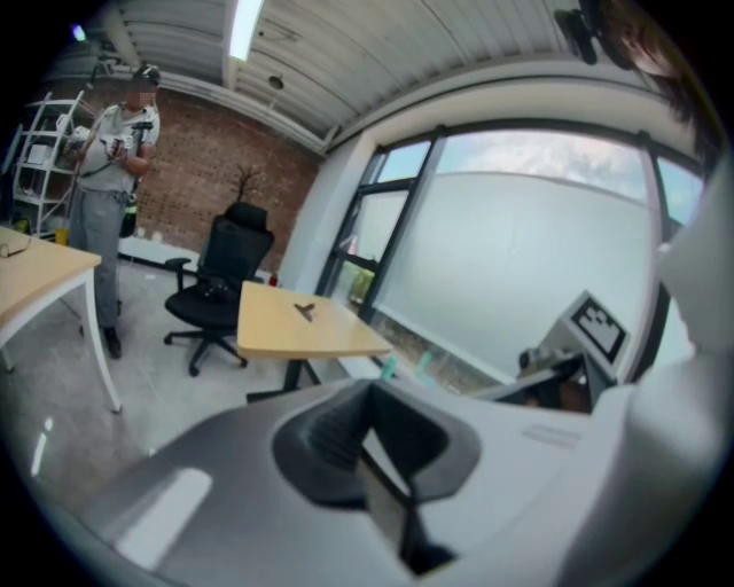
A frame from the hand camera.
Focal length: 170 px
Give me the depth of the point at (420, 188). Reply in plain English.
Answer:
Maybe 128.7 centimeters.
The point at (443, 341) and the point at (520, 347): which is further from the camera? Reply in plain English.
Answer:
The point at (443, 341), I'd say.
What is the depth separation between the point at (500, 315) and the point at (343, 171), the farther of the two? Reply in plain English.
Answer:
My estimate is 94.8 centimeters.
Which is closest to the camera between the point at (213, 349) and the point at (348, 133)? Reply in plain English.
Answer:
The closer one is the point at (213, 349).
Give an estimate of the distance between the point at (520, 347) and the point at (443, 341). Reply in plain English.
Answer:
It's about 45.9 centimeters.
